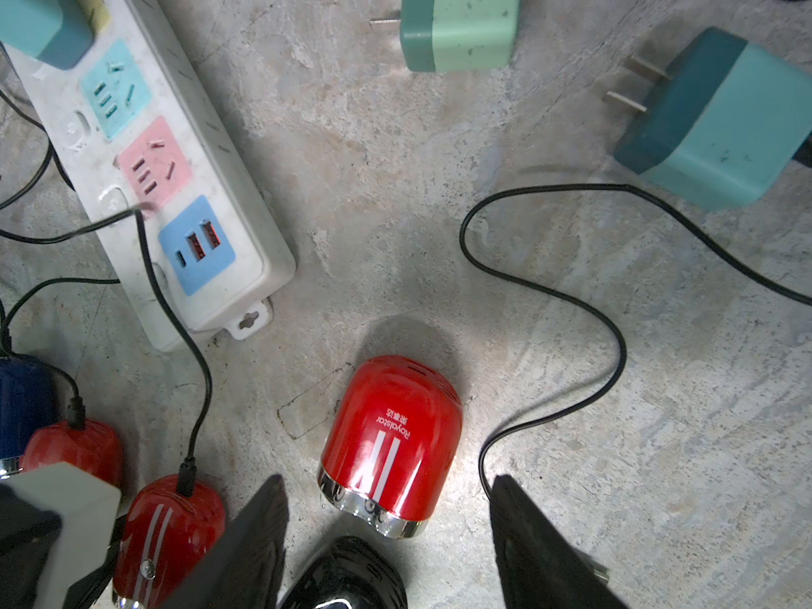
what in-plane offset gets the end effector aligned with the white power strip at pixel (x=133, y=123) in the wrist cam view
Options: 12 cm to the right, then 9 cm down | 12 cm to the left, then 9 cm down | 12 cm to the left, then 9 cm up | 12 cm to the right, then 9 cm up
12 cm to the left, then 9 cm up
What planar nudge makes the fingers point straight at the boxy teal wall adapter at pixel (x=454, y=34)?
Options: 3 cm to the left, then 12 cm up | 3 cm to the right, then 12 cm down | 3 cm to the right, then 12 cm up | 3 cm to the left, then 12 cm down
3 cm to the right, then 12 cm up
Could you tell me the side and height adjustment to line the gripper up with the teal charger at pixel (x=732, y=110)?
Options: 12 cm to the right, then 9 cm up | 12 cm to the left, then 9 cm up | 12 cm to the right, then 9 cm down | 12 cm to the left, then 9 cm down
12 cm to the right, then 9 cm up
In gripper-forward terms, how far away is the boxy teal wall adapter at pixel (x=454, y=34) from the tips?
Options: 7 cm | 10 cm | 14 cm
10 cm
Robot, how far forward along the tool axis is the white power strip from your fingertips?
Options: 8 cm | 4 cm | 6 cm | 12 cm
12 cm
